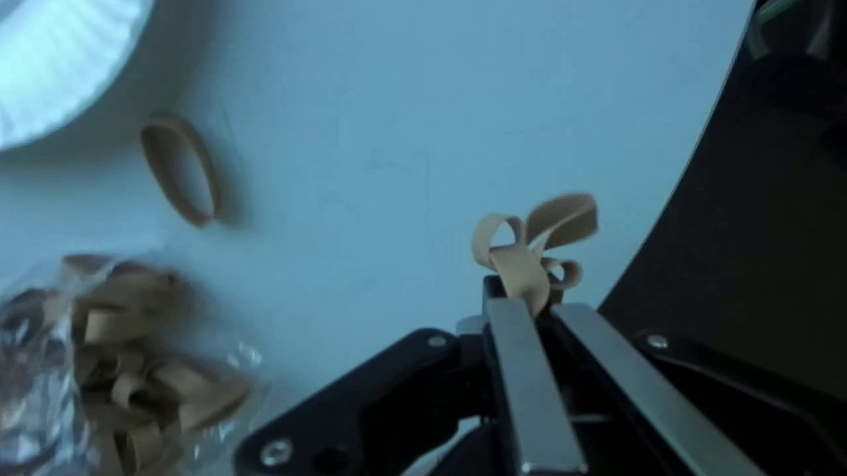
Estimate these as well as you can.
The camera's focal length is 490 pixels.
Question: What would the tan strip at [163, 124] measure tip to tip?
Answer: 5.4 cm

